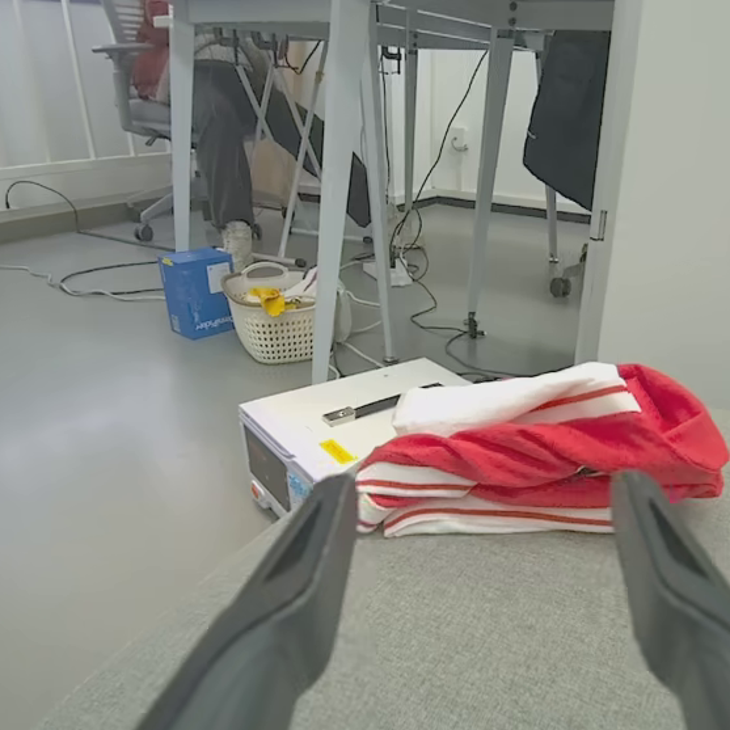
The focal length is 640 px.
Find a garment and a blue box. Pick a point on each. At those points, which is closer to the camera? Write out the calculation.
Garment: pixel (497, 463), depth ≈ 30.6 cm
Blue box: pixel (194, 270), depth ≈ 140.9 cm
Depths: 30.6 < 140.9
Closer to the camera: garment
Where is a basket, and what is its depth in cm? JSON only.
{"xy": [277, 338], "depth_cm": 130.4}
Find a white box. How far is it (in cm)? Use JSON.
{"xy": [299, 450], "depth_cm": 76.0}
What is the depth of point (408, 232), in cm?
207.9
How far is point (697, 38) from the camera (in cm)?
57.1
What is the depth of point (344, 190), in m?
1.00
